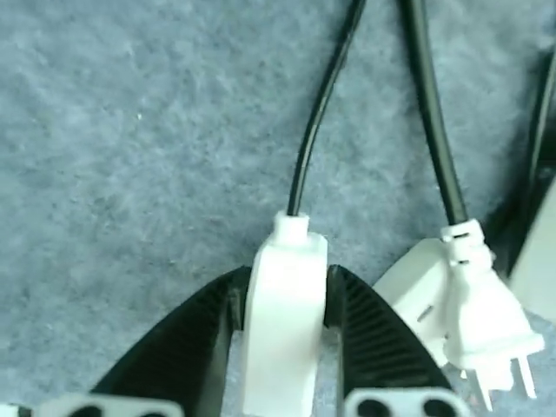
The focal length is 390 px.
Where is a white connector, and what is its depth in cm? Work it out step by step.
Pixel: (287, 294)
Edge pixels: (246, 311), (322, 321)
Span in pixels = √((322 - 246)² + (321 - 311)²) = 77 px
Real span ≈ 2.2 cm
Distance from the camera = focal length · real span / span in pixels = 390 · 2.2 / 77 = 11.1 cm
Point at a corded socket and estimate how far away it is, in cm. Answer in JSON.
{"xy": [413, 286], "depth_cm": 12.3}
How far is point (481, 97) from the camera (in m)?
0.116
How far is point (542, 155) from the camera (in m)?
0.118
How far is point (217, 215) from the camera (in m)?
0.132
